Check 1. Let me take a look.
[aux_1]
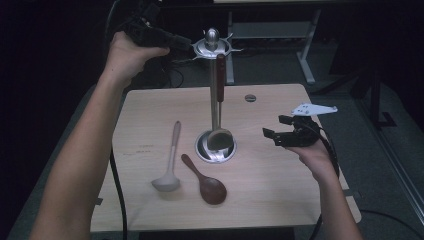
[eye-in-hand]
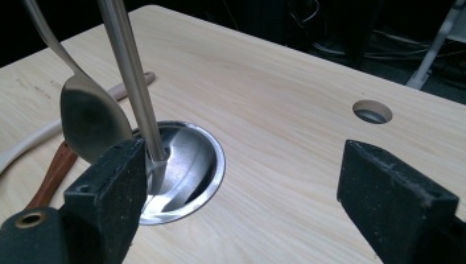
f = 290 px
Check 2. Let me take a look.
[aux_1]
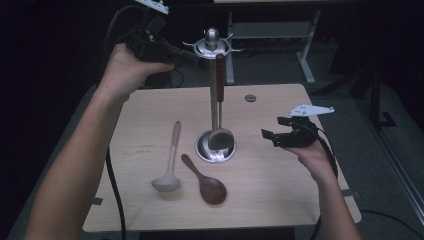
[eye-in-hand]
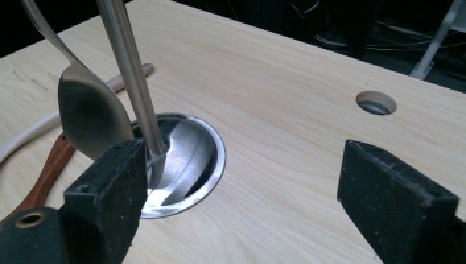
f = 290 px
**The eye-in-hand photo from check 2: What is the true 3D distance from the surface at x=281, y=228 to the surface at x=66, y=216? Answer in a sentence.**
I'd say 23.1 cm.

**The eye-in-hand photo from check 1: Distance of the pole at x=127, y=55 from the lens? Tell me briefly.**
Approximately 21.8 cm.

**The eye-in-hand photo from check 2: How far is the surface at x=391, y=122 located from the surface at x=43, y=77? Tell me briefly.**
About 50.2 cm.

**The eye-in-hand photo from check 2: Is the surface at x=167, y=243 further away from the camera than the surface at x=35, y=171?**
No

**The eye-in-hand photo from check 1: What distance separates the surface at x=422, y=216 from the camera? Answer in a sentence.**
It's about 6.4 cm away.

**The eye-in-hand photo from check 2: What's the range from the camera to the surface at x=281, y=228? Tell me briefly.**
26.5 cm or so.

